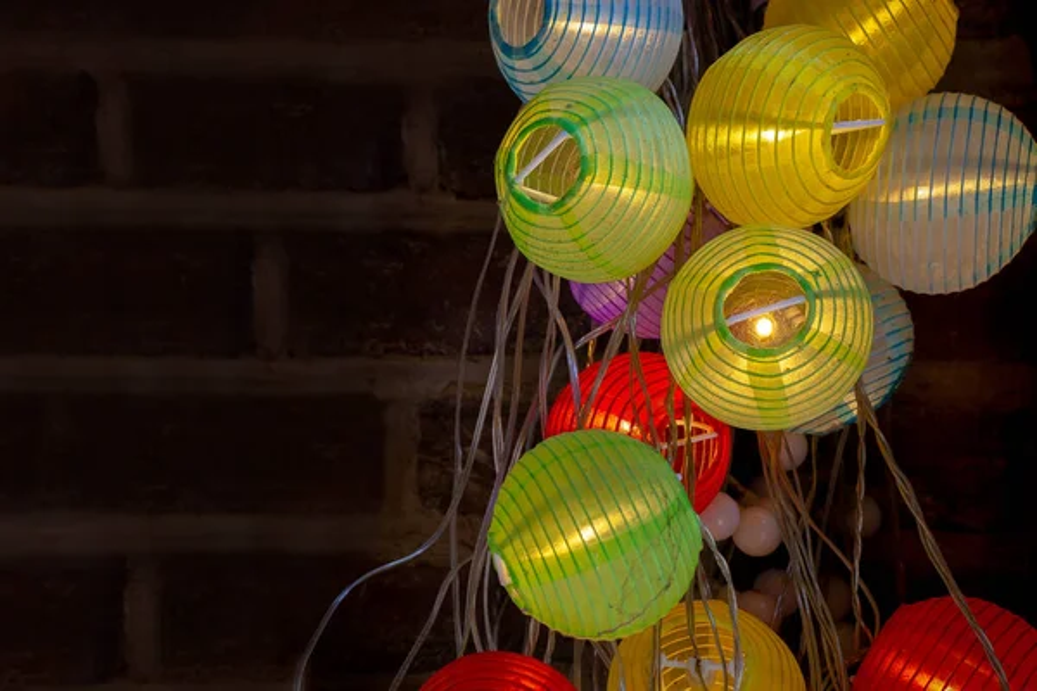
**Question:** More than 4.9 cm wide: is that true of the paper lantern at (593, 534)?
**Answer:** yep

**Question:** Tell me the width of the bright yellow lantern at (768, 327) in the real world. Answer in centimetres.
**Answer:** 7.3

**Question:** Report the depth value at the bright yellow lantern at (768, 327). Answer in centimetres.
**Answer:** 60.9

